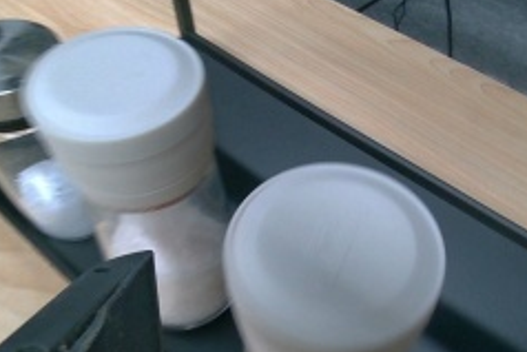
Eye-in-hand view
Operator: Does the white round-lidded container seen at (114, 91) need moving right or left to be centred horizontally in the frame?
Robot: right
Operator: Would the robot find the white round-lidded container seen at (114, 91) narrow enough for its fingers, which open to 10 cm?
Robot: yes
